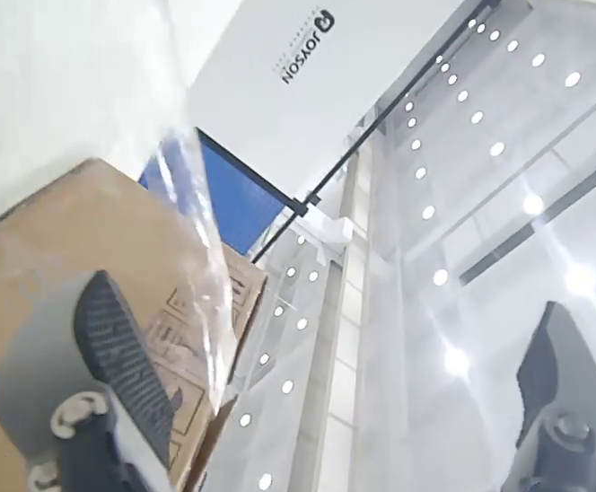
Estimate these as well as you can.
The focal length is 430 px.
1. Estimate the distance from the camera to the spot at pixel column 339, row 77.
around 2.25 m
2. Estimate how far the spot at pixel column 339, row 77 lies from the spot at pixel column 412, row 35 in the physical scene.
around 0.40 m
3. The spot at pixel column 308, row 65 closer than the spot at pixel column 356, row 443? (yes/no)
yes
